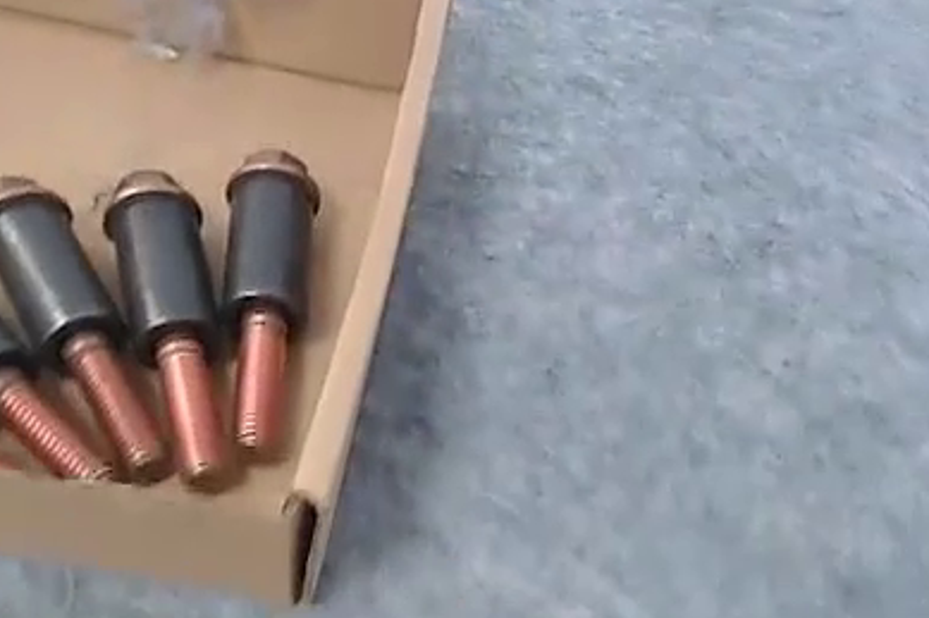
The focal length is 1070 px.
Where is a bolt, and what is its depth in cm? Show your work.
Position in the image: (20, 223)
Edge pixels: (36, 352), (116, 308)
Size in the image = sqrt((116 - 36)^2 + (352 - 308)^2) = 91 px
True size: about 1.7 cm
Depth = focal length * true size / size in the image = 1070 * 1.7 / 91 = 20.0 cm
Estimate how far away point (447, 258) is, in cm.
24.5
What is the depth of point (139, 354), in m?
0.219
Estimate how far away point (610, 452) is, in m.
0.222
